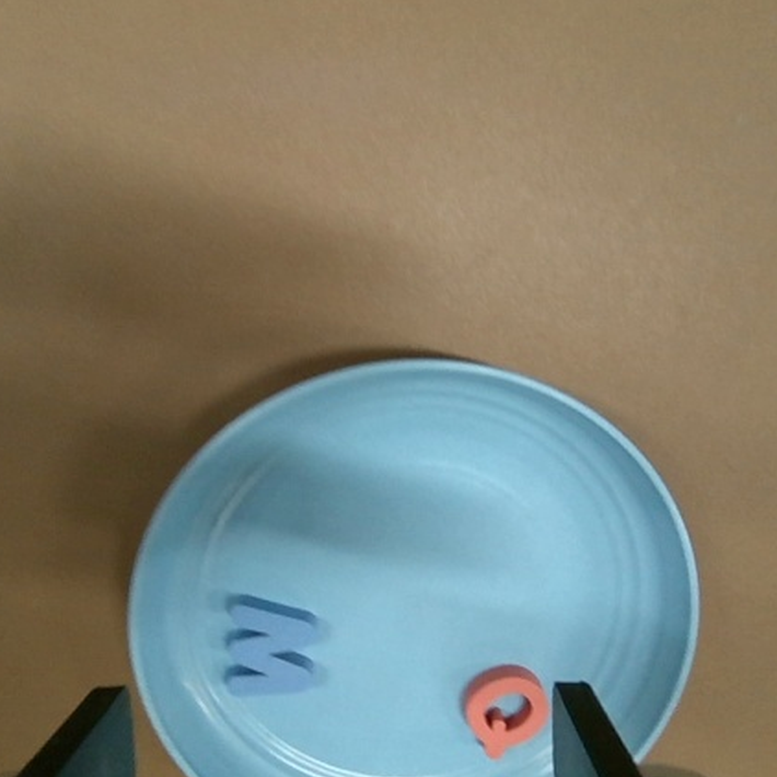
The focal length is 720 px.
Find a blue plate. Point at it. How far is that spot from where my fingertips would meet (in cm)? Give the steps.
Where the fingertips would meet: pixel (343, 693), depth ≈ 16.4 cm
Blue plate: pixel (463, 523), depth ≈ 25.7 cm
Forward = object depth − fingertip depth = 25.7 − 16.4 = 9.3 cm
Right of the fingertips ≈ 3.7 cm
Down from the fingertips ≈ -2.7 cm
Total distance = √(forward² + right² + down²) = √(9.3² + 3.7² + (-2.7)²) = 10.4 cm
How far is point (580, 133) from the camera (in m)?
0.228
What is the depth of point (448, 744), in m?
0.279
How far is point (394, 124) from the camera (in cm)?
22.4
